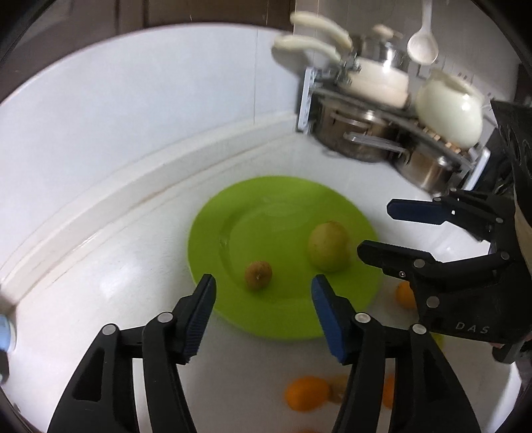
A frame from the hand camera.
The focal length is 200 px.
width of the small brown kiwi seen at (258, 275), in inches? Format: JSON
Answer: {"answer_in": 1}
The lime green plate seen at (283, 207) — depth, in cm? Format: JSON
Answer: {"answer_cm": 27}
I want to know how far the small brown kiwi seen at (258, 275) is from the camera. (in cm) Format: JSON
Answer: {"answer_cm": 18}
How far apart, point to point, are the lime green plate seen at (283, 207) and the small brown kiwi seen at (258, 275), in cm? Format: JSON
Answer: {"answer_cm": 12}
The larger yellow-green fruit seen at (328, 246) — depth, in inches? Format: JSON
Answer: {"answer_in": 7}
